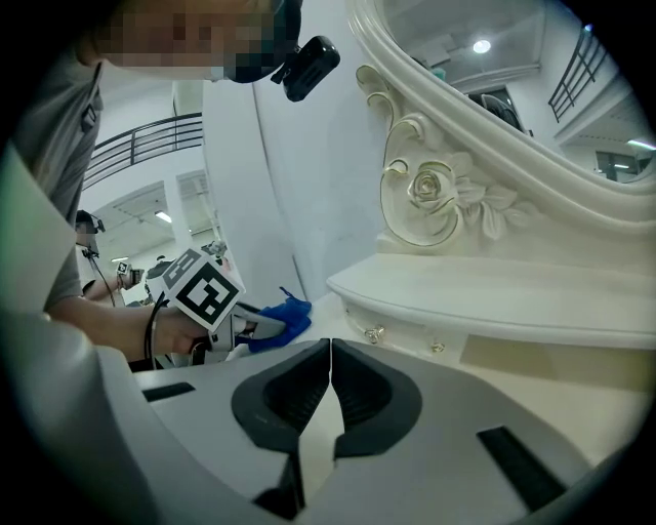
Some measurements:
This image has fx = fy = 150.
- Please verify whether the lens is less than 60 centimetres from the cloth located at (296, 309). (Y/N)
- Y
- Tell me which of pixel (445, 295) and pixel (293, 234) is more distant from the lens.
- It's pixel (293, 234).
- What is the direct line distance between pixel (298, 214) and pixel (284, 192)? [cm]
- Around 12.8 centimetres, point to point.
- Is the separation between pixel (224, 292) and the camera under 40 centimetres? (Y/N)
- Y
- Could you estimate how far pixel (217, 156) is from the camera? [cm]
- The depth is 47.0 centimetres.
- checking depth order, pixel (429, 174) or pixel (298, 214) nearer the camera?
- Pixel (429, 174), I think.
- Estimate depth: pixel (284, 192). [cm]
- The camera is 56.5 centimetres from pixel (284, 192).
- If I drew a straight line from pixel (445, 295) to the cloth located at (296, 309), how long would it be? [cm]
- Roughly 23.8 centimetres.
